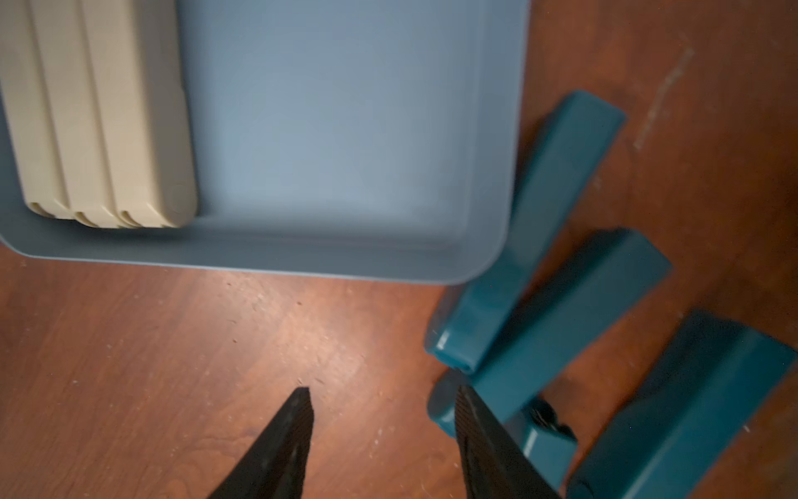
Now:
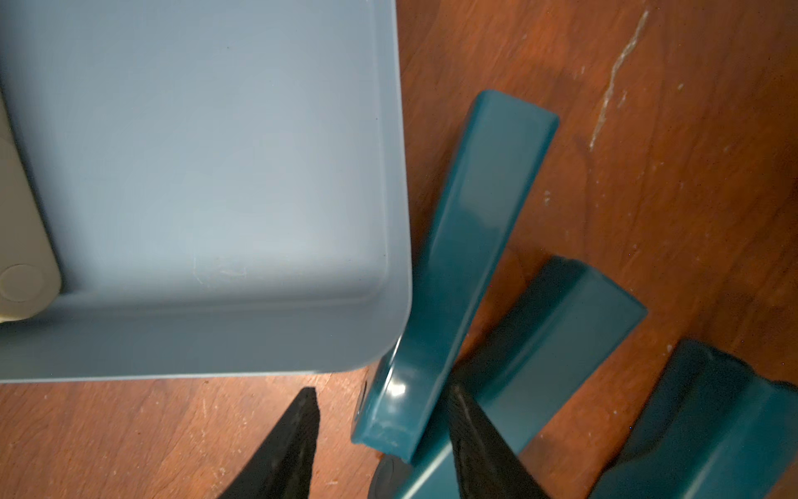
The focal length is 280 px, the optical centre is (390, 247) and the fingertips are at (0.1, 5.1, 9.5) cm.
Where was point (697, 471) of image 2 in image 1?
[694, 402]
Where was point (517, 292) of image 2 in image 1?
[564, 256]
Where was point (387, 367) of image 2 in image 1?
[458, 302]
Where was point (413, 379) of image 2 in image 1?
[479, 313]
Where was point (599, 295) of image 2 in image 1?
[638, 251]
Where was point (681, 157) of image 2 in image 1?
[705, 163]
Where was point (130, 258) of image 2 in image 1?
[255, 194]
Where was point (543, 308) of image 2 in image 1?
[593, 262]
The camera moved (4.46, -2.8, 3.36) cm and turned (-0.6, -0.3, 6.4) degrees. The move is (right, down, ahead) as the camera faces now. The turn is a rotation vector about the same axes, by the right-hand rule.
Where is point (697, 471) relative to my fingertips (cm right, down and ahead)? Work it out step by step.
Same point in image 1: (694, 402)
Lens distortion: small
With the camera's turn undone = (694, 402) rotated by (0.6, 0.3, -6.4) degrees = (711, 364)
Shift in y = 364 - 471 = -107 px
Pixels from centre = 364 - 247 = 117 px
Depth = (focal length * move down - pixels from centre * move ahead) / shift = (280 * (-2.8) - 117 * 3.36) / (-107) = (-784 - 393.12) / (-107) = -1177.12 / (-107) = 11.0 cm
Right of the camera ~ 12.1 cm
Down from the camera ~ 8.2 cm
Offset = (right, down, depth) - fingertips = (12.1, 8.2, 11.0) - (0.1, 5.1, 9.5) = (12.0, 3.1, 1.5) cm
Between the fingers? no
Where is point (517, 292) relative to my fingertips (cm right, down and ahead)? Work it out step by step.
Same point in image 1: (564, 256)
Lens distortion: small
With the camera's turn undone = (564, 256) rotated by (0.6, 0.3, -6.4) degrees = (566, 233)
Shift in y = 233 - 292 = -59 px
Pixels from centre = 233 - 247 = -14 px
Depth = (focal length * move down - pixels from centre * move ahead) / shift = (280 * (-2.8) - (-14) * 3.36) / (-59) = (-784 - (-47.04)) / (-59) = -736.96 / (-59) = 12.5 cm
Right of the camera ~ 5.7 cm
Down from the camera ~ 1.8 cm
Offset = (right, down, depth) - fingertips = (5.7, 1.8, 12.5) - (0.1, 5.1, 9.5) = (5.6, -3.3, 3.0) cm
Between the fingers? no
